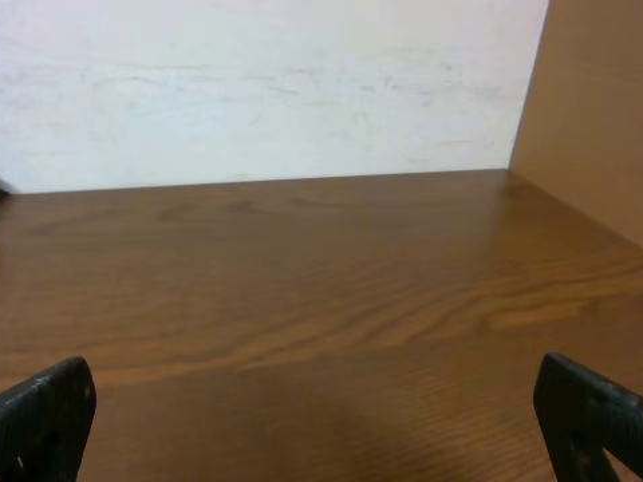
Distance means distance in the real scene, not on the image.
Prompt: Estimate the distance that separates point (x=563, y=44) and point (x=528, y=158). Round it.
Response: 6 inches.

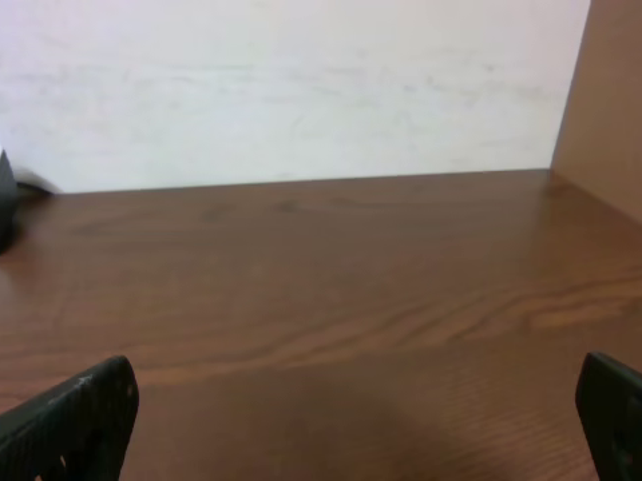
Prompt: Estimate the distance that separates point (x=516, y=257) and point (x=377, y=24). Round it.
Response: 12 inches.

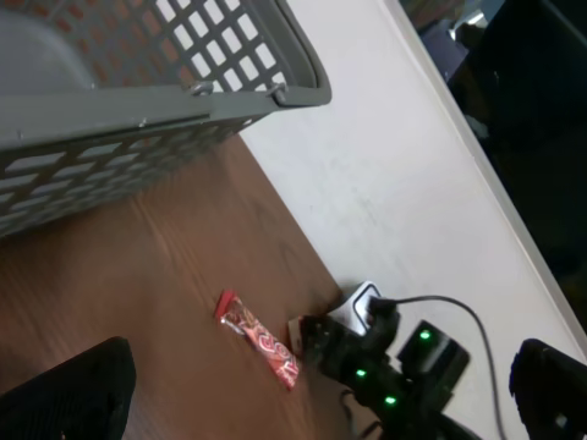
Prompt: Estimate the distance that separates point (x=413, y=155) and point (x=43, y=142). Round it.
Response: 26 inches.

